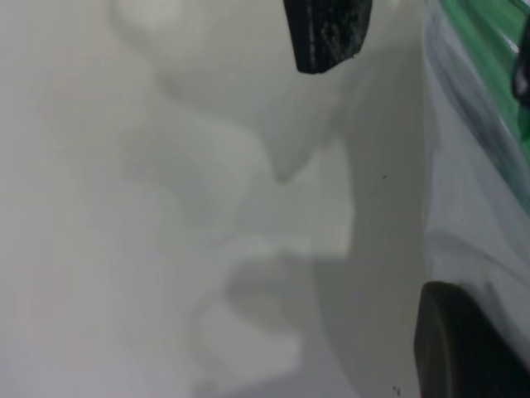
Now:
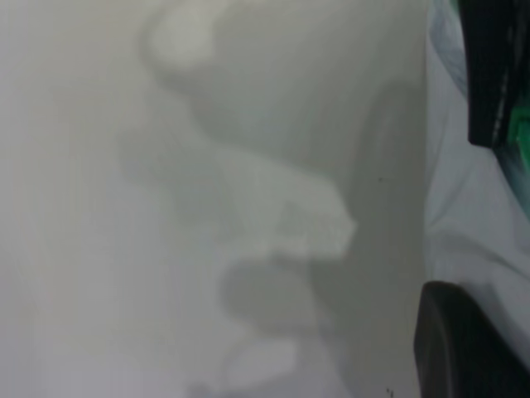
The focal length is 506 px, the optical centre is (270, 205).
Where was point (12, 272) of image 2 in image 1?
[14, 275]
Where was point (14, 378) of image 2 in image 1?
[18, 381]
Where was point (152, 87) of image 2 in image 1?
[152, 89]
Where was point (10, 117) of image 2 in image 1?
[11, 121]
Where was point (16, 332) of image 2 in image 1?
[20, 336]
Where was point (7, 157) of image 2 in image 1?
[9, 161]
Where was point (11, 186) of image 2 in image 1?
[12, 190]
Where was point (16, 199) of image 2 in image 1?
[18, 203]
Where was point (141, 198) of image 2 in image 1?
[142, 200]
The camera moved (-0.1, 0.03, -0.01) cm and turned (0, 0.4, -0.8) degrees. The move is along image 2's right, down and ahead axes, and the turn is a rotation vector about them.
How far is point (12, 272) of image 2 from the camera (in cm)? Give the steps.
Same point in image 1: (14, 275)
Lens distortion: small
With the camera's turn undone = (14, 275) rotated by (0, -0.4, 0.8) degrees = (9, 272)
Parallax in x = 9 − 12 = -3 px, too small to triangulate
Depth by eye ≈ 20.9 cm
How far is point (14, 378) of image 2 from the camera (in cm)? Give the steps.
Same point in image 1: (18, 381)
Lens distortion: small
With the camera's turn undone = (18, 381) rotated by (0, -0.4, 0.8) degrees = (11, 378)
Parallax in x = 11 − 14 = -3 px, too small to triangulate
Depth by eye ≈ 20.3 cm
